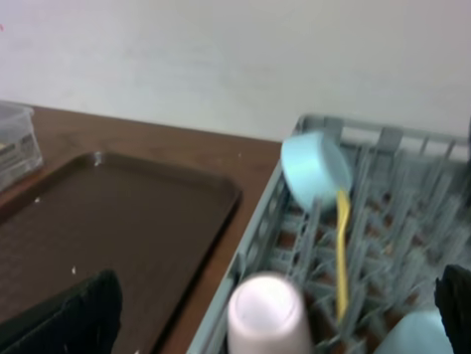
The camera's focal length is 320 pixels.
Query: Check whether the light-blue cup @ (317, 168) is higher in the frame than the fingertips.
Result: yep
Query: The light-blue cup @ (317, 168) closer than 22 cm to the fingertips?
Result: nope
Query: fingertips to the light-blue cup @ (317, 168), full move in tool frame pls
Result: right: 5.2 cm, down: 8.1 cm, forward: 28.9 cm
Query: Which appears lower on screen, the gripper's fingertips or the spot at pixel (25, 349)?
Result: the spot at pixel (25, 349)
